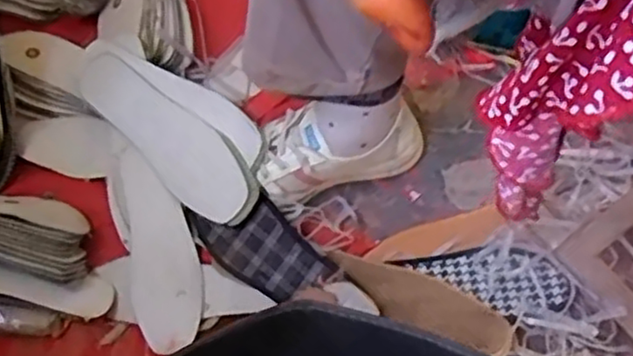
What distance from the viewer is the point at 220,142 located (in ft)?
2.24

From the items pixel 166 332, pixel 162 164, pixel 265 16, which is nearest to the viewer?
pixel 265 16

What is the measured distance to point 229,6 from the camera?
2.748 feet

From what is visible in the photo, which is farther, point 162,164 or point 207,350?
point 162,164

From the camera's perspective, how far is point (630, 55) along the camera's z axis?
0.745ft

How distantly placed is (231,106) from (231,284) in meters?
0.19

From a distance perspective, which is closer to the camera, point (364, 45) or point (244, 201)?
point (364, 45)

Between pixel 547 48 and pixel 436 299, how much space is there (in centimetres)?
40.9

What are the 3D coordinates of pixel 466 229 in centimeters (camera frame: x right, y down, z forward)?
(14.6, 5.1, 68.5)

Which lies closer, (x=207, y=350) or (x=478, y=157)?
(x=207, y=350)

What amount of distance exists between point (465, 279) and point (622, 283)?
14.4 cm

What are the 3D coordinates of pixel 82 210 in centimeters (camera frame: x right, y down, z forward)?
(-24.3, 3.4, 69.3)

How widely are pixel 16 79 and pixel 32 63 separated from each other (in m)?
0.03

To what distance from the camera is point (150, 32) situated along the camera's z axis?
2.488 ft

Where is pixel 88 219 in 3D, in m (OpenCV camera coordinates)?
(-0.234, 0.042, 0.685)

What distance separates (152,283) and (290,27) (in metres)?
0.28

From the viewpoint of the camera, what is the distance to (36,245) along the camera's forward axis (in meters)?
0.62

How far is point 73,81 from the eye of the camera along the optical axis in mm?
729

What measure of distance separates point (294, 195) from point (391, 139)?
0.11 metres

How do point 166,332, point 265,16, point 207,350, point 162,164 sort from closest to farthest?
point 207,350
point 265,16
point 166,332
point 162,164

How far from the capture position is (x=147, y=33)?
0.76 m

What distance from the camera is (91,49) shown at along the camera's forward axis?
0.73m

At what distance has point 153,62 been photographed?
2.443 feet
